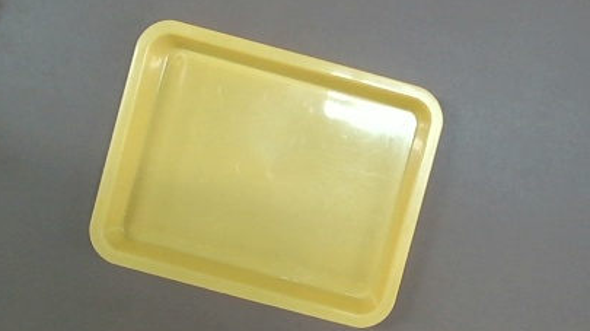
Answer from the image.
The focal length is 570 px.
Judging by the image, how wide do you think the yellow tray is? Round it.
~13 in
